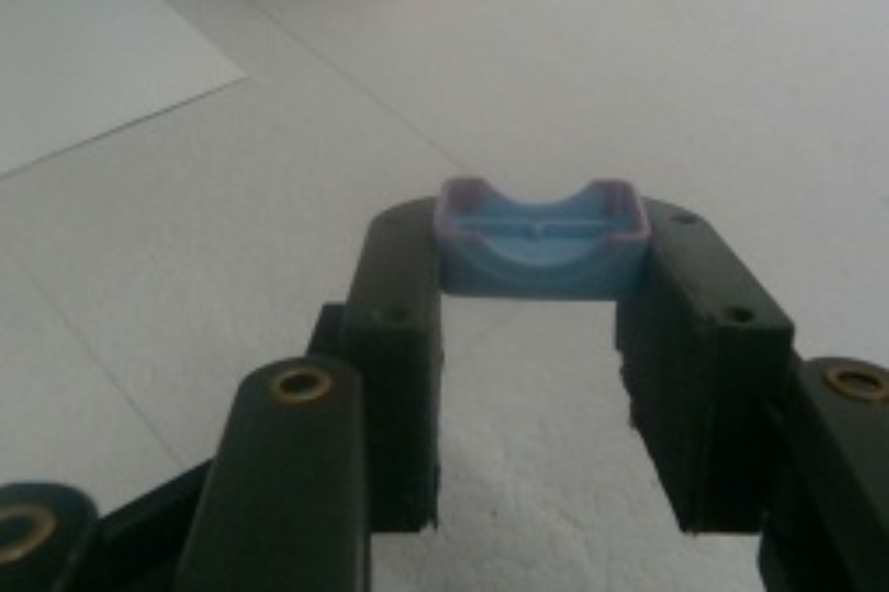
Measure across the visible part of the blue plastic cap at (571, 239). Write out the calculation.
Actual span ≈ 2.2 cm
Edge pixels: (439, 239), (645, 239)
Span in the image = 645 − 439 = 206 px
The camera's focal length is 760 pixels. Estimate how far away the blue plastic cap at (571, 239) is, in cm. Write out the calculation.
Depth = focal length × actual span / span in the image = 760 × 2.2 / 206 = 8.1 cm
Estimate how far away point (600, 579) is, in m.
0.128
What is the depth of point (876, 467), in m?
0.052
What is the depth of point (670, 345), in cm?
7.3
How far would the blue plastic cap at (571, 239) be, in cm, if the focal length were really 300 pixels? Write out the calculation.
Depth = focal length × actual span / span in the image = 300 × 2.2 / 206 = 3.2 cm
